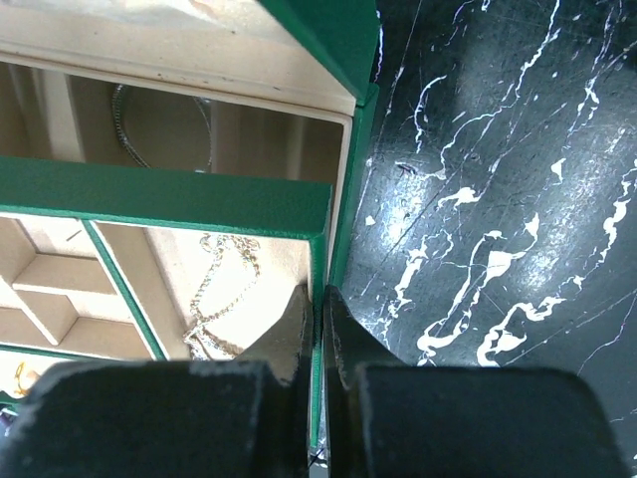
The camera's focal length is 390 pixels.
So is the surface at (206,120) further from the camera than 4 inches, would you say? yep
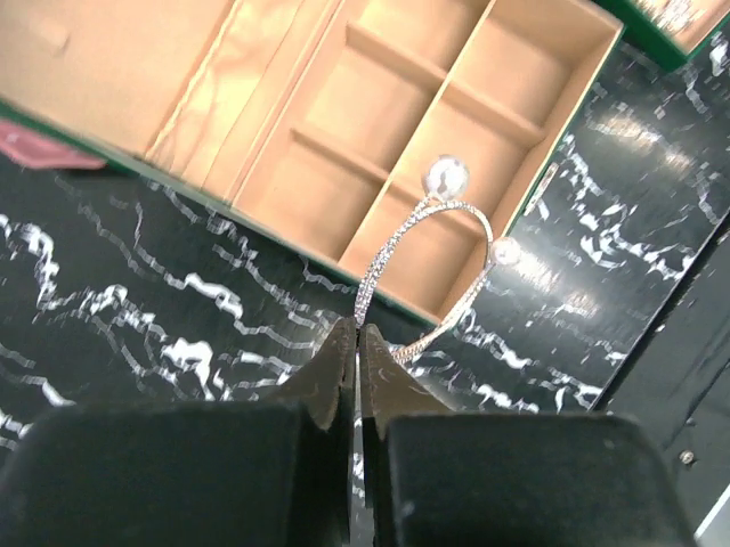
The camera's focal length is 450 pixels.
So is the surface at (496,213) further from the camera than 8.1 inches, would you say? yep
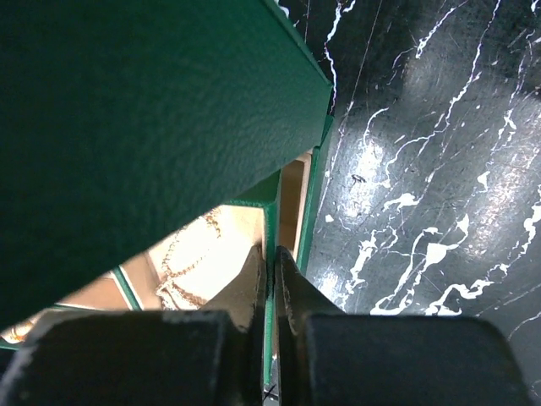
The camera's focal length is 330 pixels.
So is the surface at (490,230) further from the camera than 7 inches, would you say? yep
